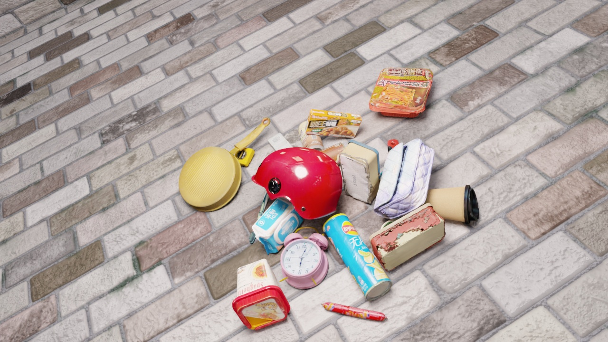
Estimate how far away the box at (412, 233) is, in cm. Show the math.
Edge pixels: (374, 255), (440, 215)
Actual span parallel to the image plane ≈ 17.4 cm
Apparent span = √((440 − 374)² + (255 − 215)²) = 77 px
Focal length ≈ 440 px
Distance = focal length × actual span / apparent span = 440 × 17.4 / 77 = 99.4 cm
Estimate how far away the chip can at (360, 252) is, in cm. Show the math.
Edge pixels: (331, 216), (382, 296)
Actual span parallel to the image plane ≈ 22.4 cm
Apparent span = √((382 − 331)² + (296 − 216)²) = 95 px
Distance = focal length × actual span / apparent span = 440 × 22.4 / 95 = 103.7 cm
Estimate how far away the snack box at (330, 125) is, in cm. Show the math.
Edge pixels: (307, 120), (359, 126)
Actual span parallel to the image plane ≈ 15.2 cm
Apparent span = √((359 − 307)² + (126 − 120)²) = 52 px
Distance = focal length × actual span / apparent span = 440 × 15.2 / 52 = 128.6 cm
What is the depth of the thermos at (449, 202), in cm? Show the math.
Edge pixels: (425, 202), (477, 202)
Actual span parallel to the image plane ≈ 12.6 cm
Apparent span = 477 − 425 = 52 px
Distance = focal length × actual span / apparent span = 440 × 12.6 / 52 = 106.6 cm
